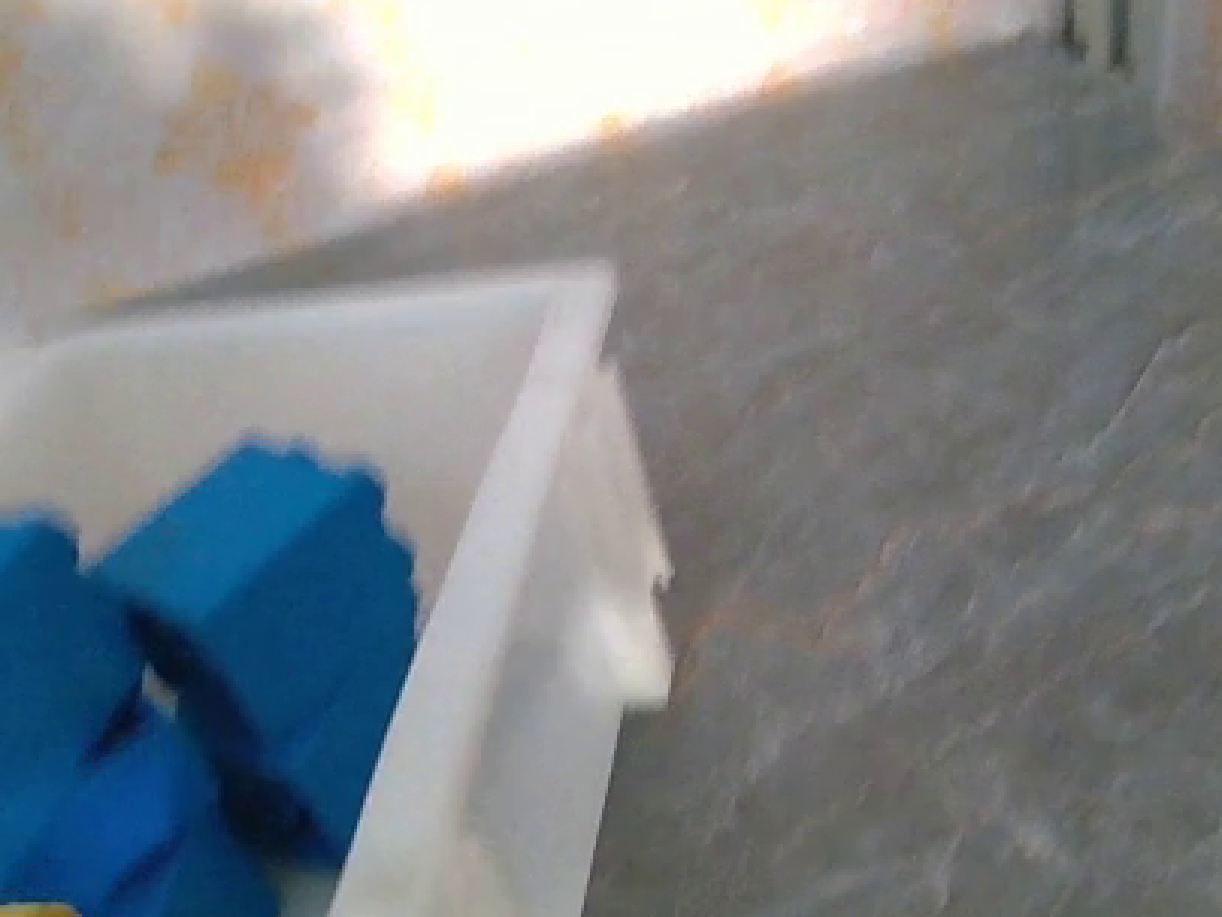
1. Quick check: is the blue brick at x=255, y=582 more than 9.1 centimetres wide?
nope
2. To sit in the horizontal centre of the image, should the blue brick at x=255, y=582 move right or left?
right
